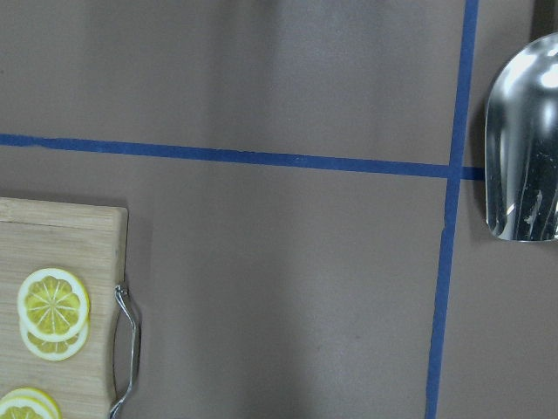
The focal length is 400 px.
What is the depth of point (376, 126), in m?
0.321
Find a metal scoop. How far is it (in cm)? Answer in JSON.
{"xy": [521, 108], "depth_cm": 29.0}
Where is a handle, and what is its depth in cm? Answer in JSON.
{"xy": [120, 290], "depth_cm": 33.1}
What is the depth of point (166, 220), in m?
0.336
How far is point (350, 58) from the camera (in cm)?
32.0
